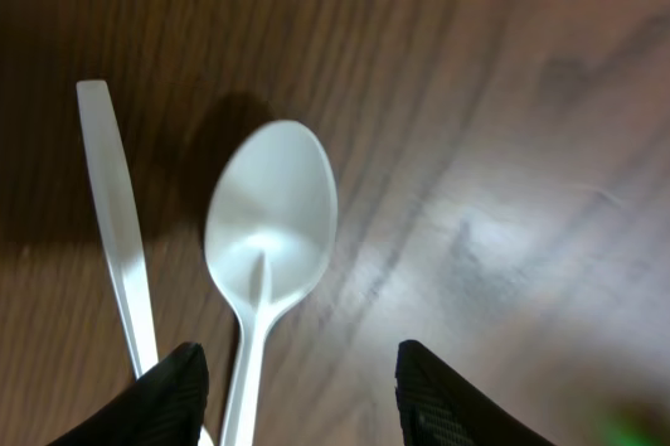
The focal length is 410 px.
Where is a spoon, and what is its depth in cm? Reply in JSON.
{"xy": [112, 190], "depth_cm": 12.3}
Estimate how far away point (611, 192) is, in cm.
13.9
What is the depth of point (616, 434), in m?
0.177
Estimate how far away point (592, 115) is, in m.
0.130
